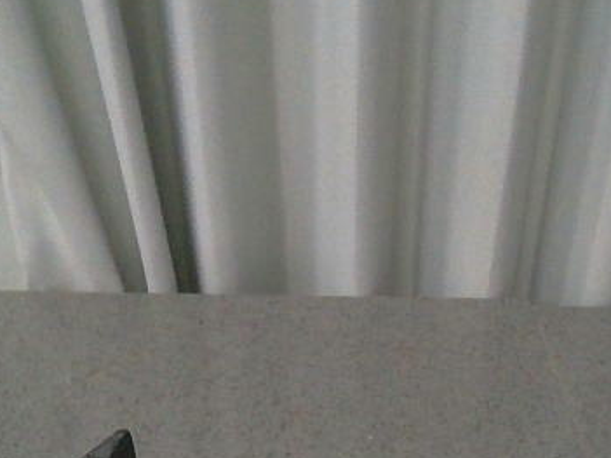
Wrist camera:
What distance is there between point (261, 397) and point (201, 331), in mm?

roughly 117 mm

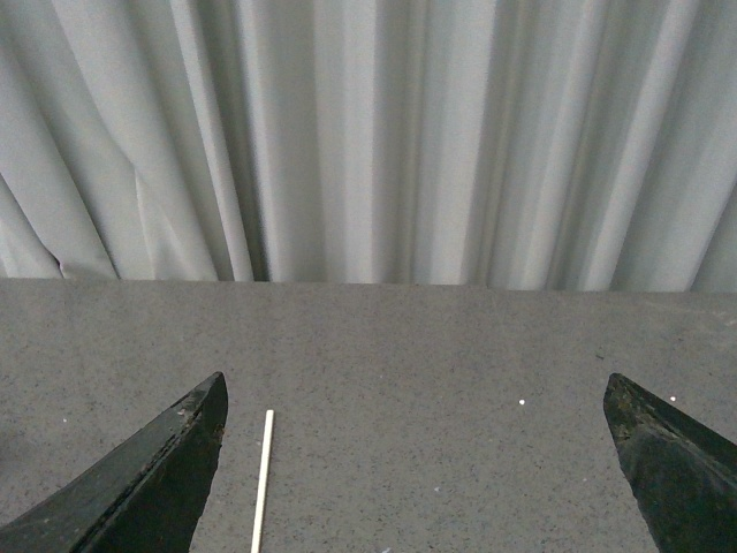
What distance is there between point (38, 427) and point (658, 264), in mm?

roughly 847 mm

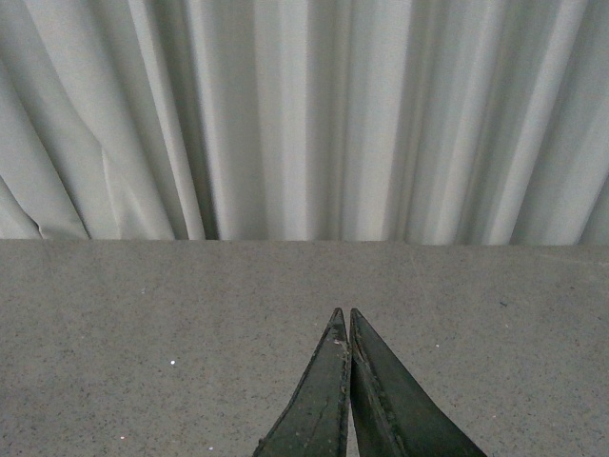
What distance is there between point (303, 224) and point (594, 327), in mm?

roughly 443 mm

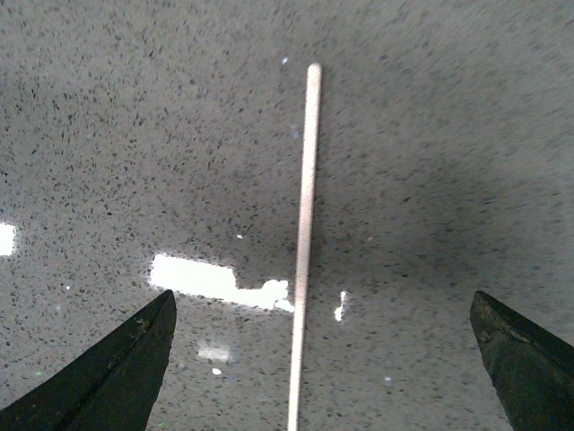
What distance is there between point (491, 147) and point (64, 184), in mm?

roughly 237 mm

